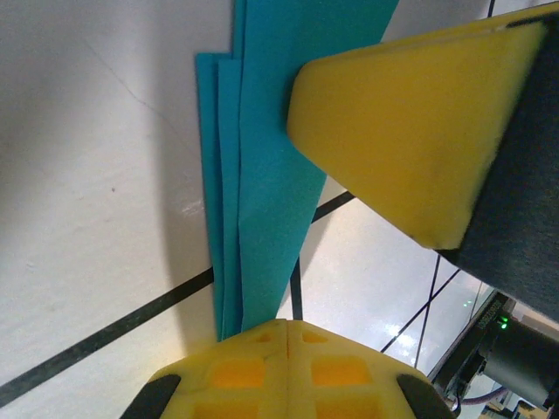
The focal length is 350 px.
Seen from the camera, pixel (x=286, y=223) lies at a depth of 8 cm.
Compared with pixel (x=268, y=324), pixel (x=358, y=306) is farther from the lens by 5 cm.
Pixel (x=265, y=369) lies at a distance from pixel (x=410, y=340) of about 16 cm.
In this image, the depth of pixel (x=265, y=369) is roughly 7 cm.
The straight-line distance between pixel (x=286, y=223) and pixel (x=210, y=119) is 3 cm.
